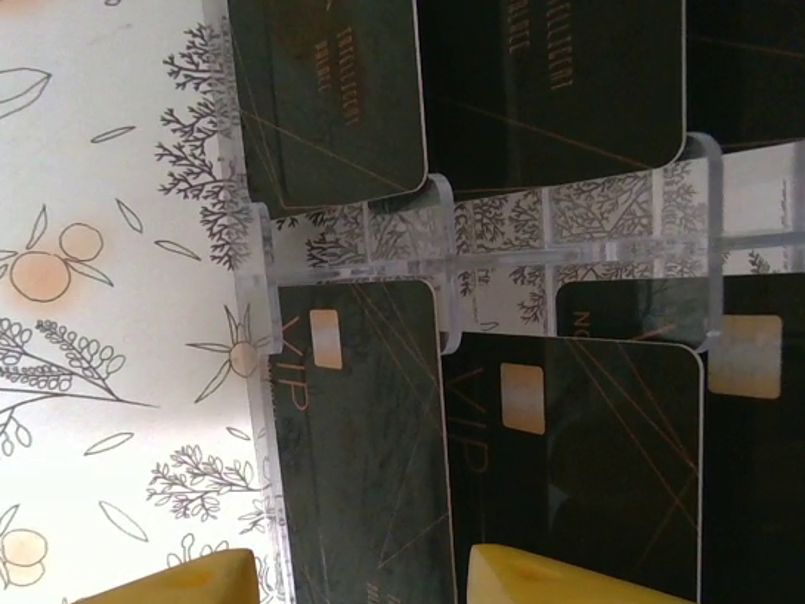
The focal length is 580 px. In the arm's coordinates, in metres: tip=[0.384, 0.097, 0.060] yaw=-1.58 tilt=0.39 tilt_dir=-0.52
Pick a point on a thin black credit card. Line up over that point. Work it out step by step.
Thin black credit card: at (299, 77)
Spot straight below the gripper: (349, 539)
Error right in the image ≈ -0.006 m
Error up in the image ≈ 0.084 m
Image right, in the arm's axes = (cos(yaw), sin(yaw)) = (cos(-1.58), sin(-1.58)) = (-0.009, -1.000)
Image up, in the arm's axes = (-sin(yaw), cos(yaw)) = (1.000, -0.009)
Move = error right * image right + error up * image up = -0.006 * (-0.009, -1.000) + 0.084 * (1.000, -0.009) = (0.084, 0.005) m
New position = tip + move = (0.384, 0.097) + (0.084, 0.005) = (0.468, 0.102) m
Distance to move = sqrt(0.084^2 + 0.005^2) = 0.084 m
Lined up to begin with (within 0.02 m)? 0.084 >= 0.02, so no
